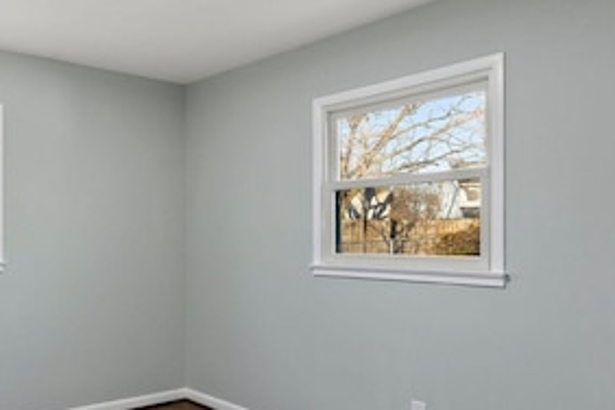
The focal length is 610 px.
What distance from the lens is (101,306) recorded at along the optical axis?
417cm

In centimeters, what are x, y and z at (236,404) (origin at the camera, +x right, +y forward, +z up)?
(-53, 433, -144)

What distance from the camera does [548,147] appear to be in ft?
9.94

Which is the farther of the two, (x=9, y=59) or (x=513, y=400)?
(x=9, y=59)

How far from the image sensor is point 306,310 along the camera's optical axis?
3.92 metres

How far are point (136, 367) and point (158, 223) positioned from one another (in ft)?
3.63

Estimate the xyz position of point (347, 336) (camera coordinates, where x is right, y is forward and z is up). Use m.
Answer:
(0.20, 3.70, -0.78)

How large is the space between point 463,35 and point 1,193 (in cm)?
281

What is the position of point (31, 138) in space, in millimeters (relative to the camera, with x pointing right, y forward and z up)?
(-1843, 3811, 448)

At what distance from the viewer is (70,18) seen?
3287 millimetres

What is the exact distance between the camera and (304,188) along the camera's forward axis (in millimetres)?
3986

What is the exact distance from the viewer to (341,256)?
3.88 metres

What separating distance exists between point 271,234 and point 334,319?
0.74 metres

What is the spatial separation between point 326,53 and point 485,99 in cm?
105

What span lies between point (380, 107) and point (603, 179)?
1252 mm

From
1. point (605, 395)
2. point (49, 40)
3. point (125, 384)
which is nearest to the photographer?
point (605, 395)

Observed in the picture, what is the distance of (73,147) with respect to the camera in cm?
405

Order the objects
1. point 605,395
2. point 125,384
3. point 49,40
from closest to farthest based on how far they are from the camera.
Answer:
point 605,395 → point 49,40 → point 125,384

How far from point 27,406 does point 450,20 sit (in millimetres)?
3400

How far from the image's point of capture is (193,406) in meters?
4.54

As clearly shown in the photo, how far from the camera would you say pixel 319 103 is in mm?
3918

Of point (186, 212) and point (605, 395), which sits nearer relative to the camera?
point (605, 395)

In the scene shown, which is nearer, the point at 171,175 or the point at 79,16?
the point at 79,16
